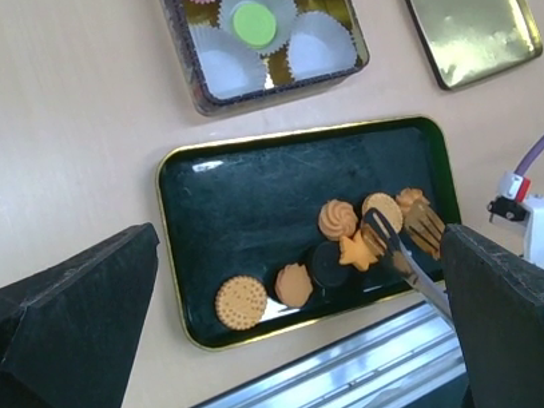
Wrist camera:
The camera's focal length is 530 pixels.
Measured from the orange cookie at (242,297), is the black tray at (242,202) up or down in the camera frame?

Up.

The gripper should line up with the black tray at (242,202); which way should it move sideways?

Left.

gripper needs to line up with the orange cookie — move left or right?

Left.

